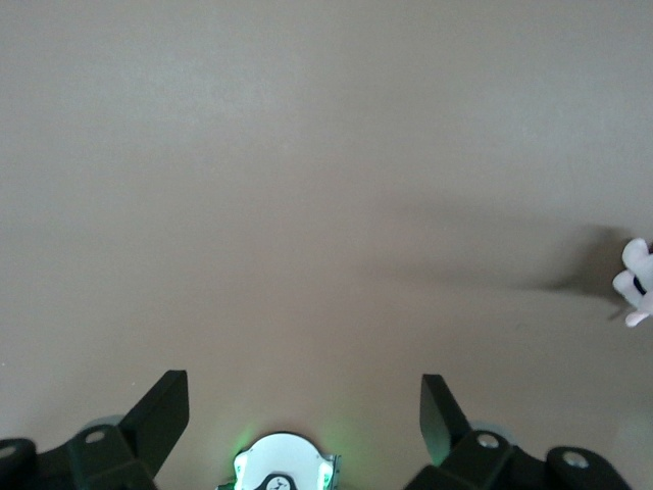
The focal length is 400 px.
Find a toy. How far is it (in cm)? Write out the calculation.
Pixel: (634, 283)
Opposite edges: (632, 240), (632, 326)
Span in the image = 326 − 240 = 86 px
Real span ≈ 14.0 cm
Distance from the camera = focal length × real span ÷ span in the image = 400 × 14.0 ÷ 86 = 65.1 cm
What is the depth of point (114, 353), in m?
0.68
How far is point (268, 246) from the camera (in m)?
0.63
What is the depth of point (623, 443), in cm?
71.6
